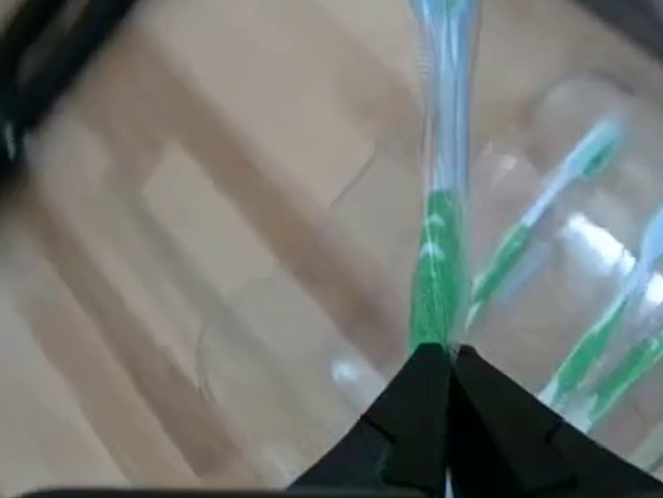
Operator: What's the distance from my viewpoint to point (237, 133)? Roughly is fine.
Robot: Close to 40 centimetres.
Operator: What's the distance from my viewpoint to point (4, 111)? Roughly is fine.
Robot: Close to 47 centimetres.
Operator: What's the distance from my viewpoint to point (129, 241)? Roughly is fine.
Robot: Close to 43 centimetres.
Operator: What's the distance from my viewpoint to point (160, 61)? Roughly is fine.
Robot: Close to 44 centimetres.
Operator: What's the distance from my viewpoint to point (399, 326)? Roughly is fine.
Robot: Close to 34 centimetres.
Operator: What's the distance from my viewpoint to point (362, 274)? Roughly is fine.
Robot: Close to 35 centimetres.
